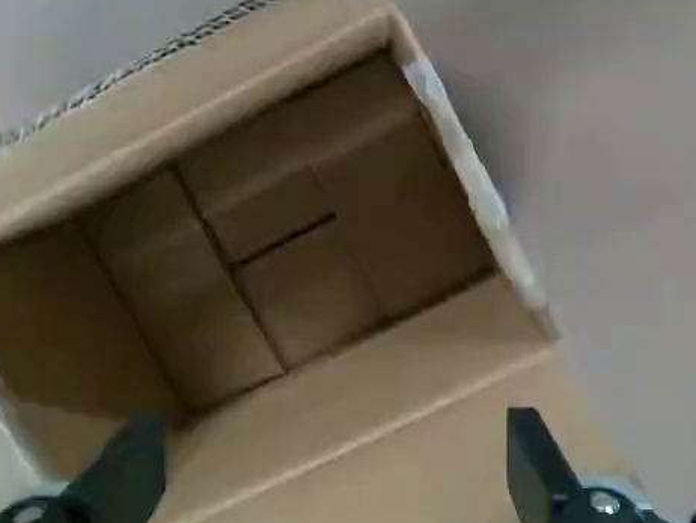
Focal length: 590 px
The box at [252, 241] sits 0.408 m from the gripper's fingertips.
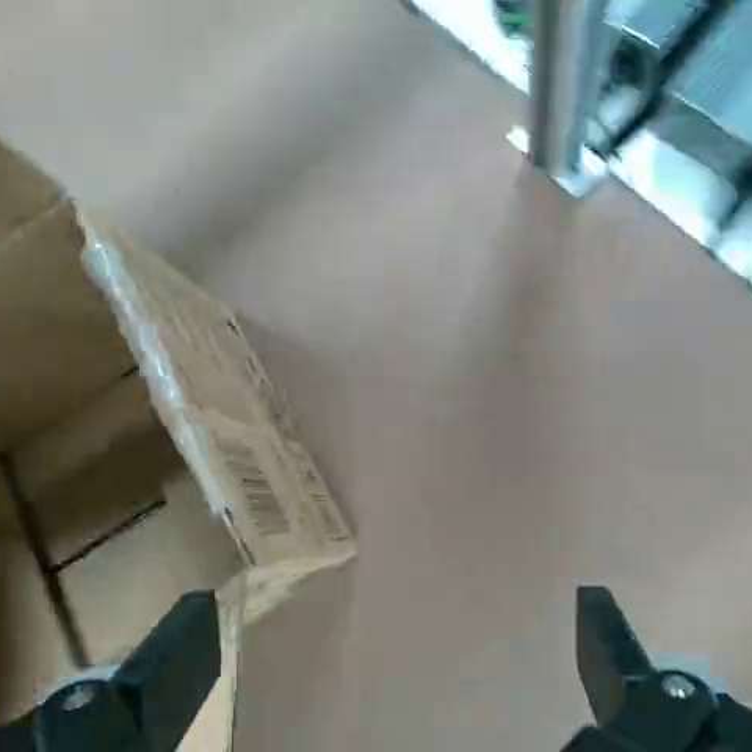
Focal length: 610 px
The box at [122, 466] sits 0.425 m from the gripper's fingertips.
